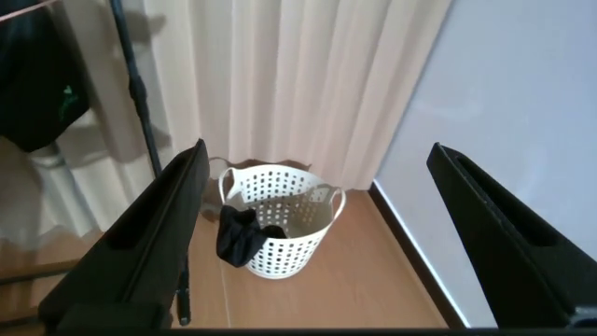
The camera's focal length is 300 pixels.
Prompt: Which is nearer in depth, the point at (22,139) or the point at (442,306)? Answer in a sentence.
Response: It looks like the point at (22,139) is nearer.

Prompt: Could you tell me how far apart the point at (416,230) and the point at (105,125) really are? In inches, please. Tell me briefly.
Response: approx 51.2in

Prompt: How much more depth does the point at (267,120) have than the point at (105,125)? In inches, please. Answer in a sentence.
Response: That's about 6.9in.

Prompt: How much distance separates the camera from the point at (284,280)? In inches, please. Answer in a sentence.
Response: Its depth is about 48.9in.

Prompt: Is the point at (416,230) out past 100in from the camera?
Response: no

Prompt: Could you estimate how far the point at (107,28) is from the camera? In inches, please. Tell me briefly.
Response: 31.3in, roughly.

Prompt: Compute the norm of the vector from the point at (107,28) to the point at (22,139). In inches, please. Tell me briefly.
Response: About 14.3in, straight-line.

